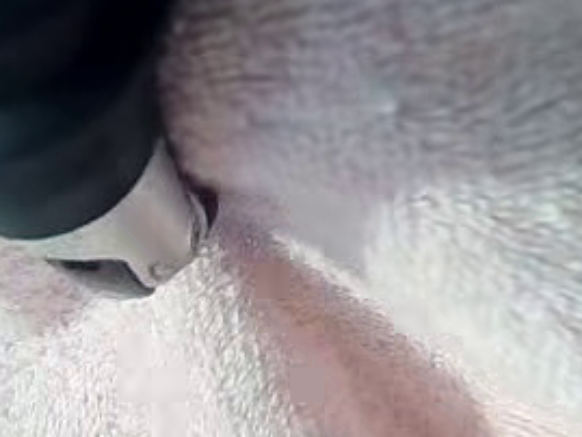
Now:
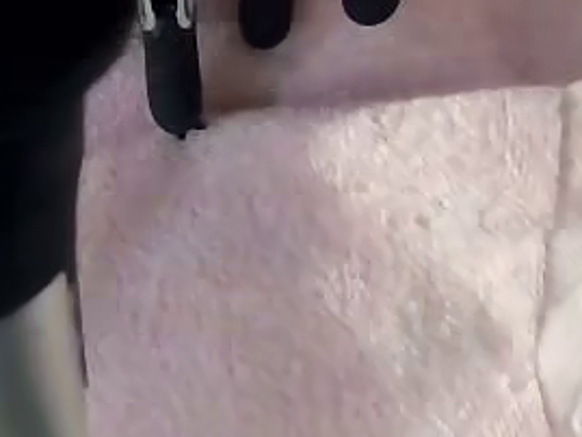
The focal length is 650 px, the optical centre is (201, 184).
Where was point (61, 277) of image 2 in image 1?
on the gripper
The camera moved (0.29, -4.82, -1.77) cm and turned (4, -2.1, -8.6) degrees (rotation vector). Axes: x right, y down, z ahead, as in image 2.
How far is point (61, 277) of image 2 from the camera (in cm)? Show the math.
Match in image 1: it moves with the camera, so can't triangulate
Depth ≈ 6.5 cm
